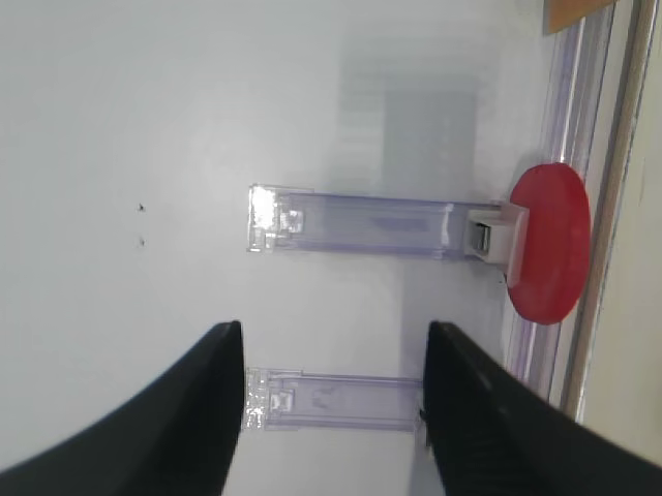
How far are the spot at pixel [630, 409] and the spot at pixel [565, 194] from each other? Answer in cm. 18.5
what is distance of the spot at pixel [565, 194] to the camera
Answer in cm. 22.6
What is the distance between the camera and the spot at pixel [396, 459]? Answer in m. 0.326
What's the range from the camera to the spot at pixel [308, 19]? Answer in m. 0.275
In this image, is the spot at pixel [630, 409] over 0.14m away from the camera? Yes
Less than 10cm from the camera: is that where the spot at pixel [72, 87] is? No
